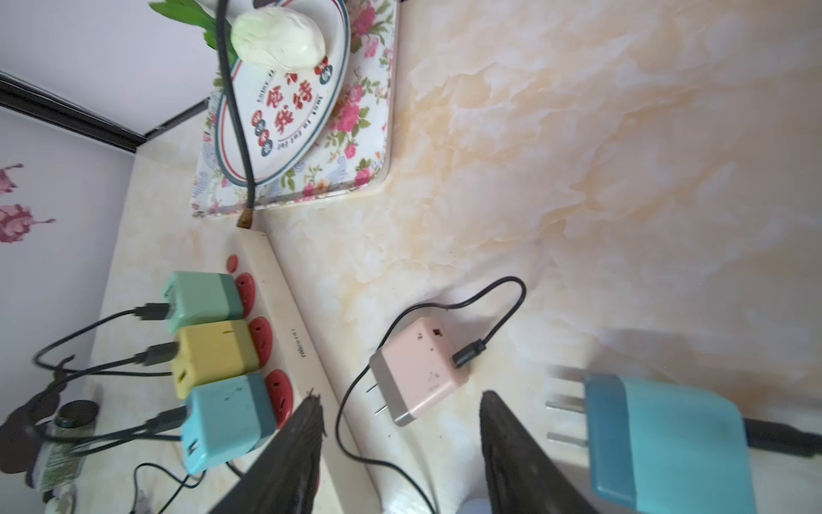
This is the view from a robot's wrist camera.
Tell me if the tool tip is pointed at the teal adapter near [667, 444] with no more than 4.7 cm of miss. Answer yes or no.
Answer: No.
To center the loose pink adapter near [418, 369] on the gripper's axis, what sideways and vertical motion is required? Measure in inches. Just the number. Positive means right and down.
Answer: [0.4, 1.6]
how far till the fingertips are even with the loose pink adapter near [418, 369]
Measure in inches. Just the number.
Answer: 2.1
